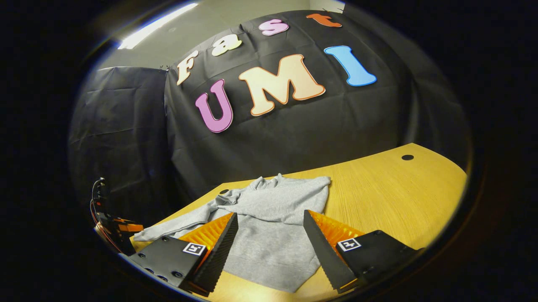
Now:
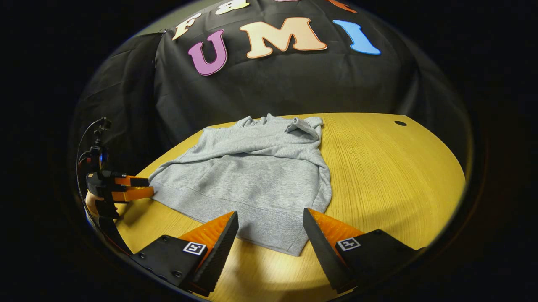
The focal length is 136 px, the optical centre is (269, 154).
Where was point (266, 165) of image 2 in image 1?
[275, 232]
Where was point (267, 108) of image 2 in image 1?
[277, 166]
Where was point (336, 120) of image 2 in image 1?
[343, 172]
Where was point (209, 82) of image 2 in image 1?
[220, 140]
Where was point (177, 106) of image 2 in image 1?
[192, 160]
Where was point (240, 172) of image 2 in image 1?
[253, 239]
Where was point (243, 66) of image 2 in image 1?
[249, 124]
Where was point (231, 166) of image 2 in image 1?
[246, 232]
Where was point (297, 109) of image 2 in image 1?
[306, 165]
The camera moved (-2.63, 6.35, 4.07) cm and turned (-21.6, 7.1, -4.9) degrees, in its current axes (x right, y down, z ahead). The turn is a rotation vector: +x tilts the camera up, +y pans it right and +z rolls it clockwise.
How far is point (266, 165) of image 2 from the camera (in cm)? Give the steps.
In image 1: (275, 232)
Lens distortion: too large to triangulate
Depth ≈ 26.7 cm
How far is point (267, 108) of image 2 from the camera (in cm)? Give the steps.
In image 1: (277, 166)
Lens distortion: too large to triangulate
Depth ≈ 63.9 cm
